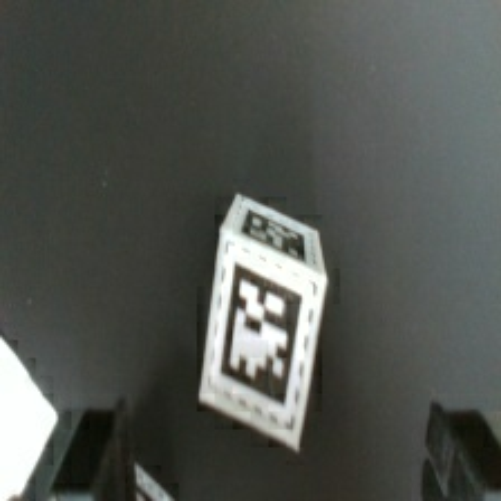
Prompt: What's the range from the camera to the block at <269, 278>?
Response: Roughly 10.0 cm

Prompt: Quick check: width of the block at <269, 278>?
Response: Roughly 3.1 cm

